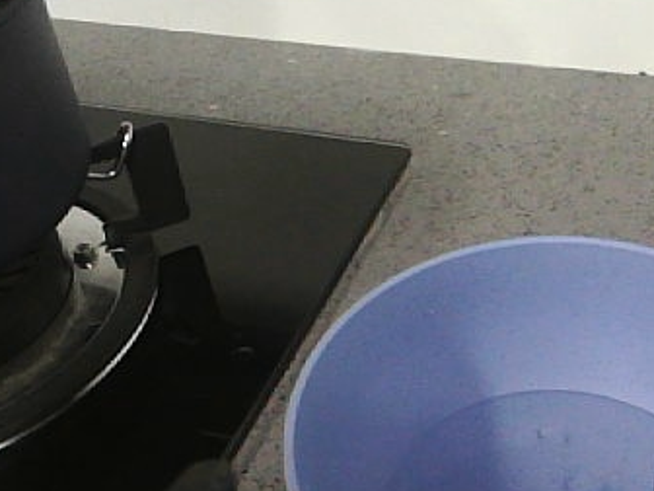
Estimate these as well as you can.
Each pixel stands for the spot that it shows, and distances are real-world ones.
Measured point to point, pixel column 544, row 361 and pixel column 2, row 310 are 19.6 cm apart.
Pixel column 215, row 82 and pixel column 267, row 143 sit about 8.2 cm from each other.
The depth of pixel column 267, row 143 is 49.5 cm.
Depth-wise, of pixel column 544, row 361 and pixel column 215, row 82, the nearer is pixel column 544, row 361.
